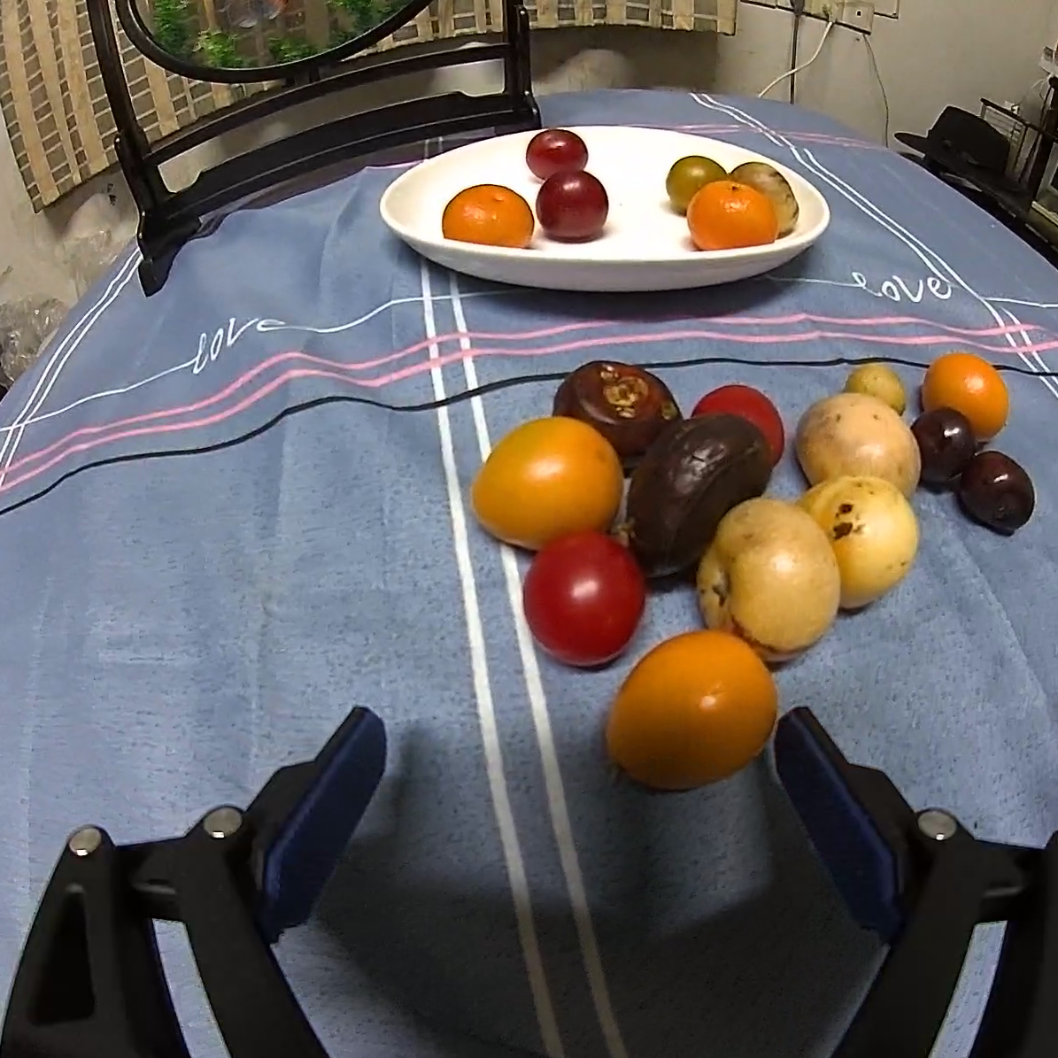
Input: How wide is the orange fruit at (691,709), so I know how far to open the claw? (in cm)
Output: 3.8
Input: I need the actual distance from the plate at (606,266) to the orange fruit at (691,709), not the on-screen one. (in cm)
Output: 17.0
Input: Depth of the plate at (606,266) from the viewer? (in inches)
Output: 7.5
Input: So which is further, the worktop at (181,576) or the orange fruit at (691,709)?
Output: worktop
